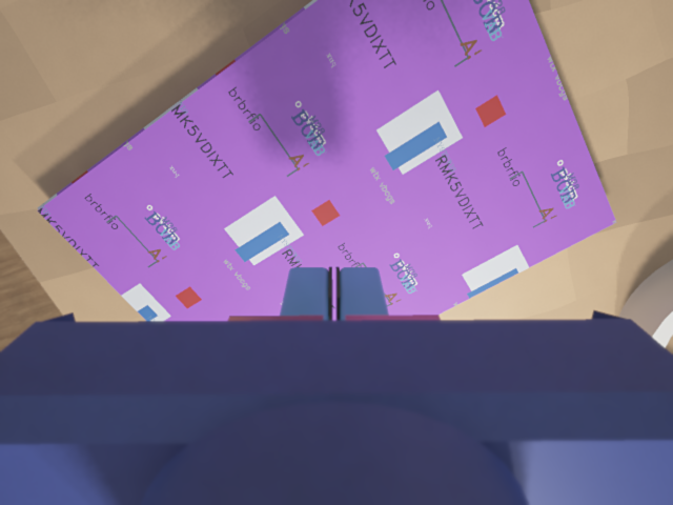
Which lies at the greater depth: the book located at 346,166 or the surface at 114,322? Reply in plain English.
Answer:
Between the surface at 114,322 and the book located at 346,166, the one that lies farther from the camera is the book located at 346,166.
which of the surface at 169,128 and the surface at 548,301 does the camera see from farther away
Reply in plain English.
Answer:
Between the surface at 169,128 and the surface at 548,301, the greater distance from the camera belongs to the surface at 548,301.
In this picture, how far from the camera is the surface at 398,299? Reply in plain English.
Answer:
In camera coordinates, the surface at 398,299 has a depth of 8.3 inches.
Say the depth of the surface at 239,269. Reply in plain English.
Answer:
The photo places the surface at 239,269 at a depth of 8.0 inches.
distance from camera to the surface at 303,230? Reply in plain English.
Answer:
The surface at 303,230 appears at a camera distance of 7.7 inches.
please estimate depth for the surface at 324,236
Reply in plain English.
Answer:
Measured from the camera, the surface at 324,236 is 7.7 inches away.
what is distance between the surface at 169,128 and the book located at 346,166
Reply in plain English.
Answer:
The surface at 169,128 and the book located at 346,166 are 2.9 inches apart.
